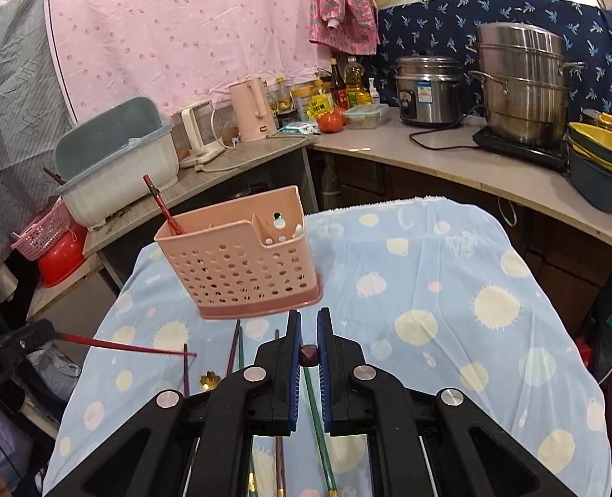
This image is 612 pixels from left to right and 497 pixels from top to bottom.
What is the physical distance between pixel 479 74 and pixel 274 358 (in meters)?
0.808

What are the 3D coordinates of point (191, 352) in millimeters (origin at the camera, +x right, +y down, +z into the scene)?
(-159, 144, 348)

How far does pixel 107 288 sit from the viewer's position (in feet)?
2.310

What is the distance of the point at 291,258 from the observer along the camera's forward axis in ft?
1.110

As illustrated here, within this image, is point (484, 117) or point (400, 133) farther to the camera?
point (484, 117)

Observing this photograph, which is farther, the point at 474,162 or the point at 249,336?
the point at 474,162

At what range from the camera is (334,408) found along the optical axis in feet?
0.205

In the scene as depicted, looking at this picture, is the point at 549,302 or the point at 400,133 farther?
the point at 400,133

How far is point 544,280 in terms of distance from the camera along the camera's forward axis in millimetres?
560

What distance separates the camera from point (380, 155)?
28.13 inches

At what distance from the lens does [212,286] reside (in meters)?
0.361

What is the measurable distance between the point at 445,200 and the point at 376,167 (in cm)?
45.2

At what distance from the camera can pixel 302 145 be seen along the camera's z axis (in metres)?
0.880

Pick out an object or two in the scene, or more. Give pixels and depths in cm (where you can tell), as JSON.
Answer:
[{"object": "red chopstick", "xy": [126, 346]}, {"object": "gold spoon", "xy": [209, 381]}, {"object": "pink perforated holder", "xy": [240, 258], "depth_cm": 32.9}]

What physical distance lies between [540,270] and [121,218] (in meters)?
1.195

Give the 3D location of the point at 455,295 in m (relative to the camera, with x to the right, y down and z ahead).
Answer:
(0.192, 0.060, 0.325)

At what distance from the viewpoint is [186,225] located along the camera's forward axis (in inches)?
14.65

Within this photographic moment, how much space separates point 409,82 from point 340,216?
0.632 meters
